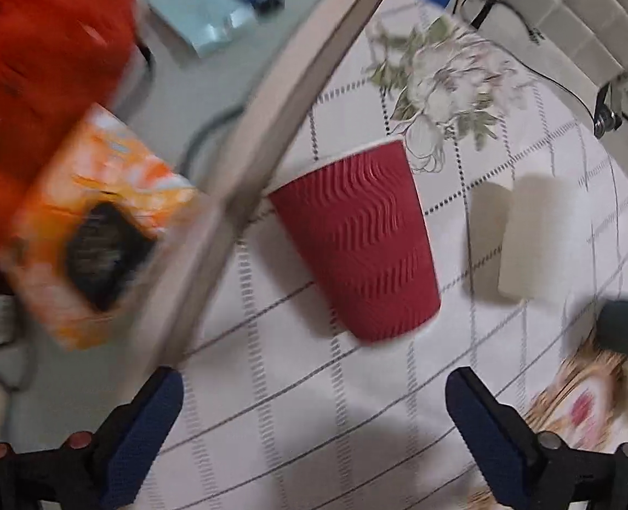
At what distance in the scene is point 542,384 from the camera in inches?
9.58

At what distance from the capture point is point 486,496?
9.40 inches

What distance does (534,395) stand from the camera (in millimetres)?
242

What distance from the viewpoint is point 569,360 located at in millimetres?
249

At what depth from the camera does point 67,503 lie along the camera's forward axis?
35 mm

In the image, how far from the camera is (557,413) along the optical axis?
9.80 inches

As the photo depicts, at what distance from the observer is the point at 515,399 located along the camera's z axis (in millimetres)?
238

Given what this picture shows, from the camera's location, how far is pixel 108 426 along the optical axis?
6.2cm

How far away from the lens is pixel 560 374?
9.75 inches
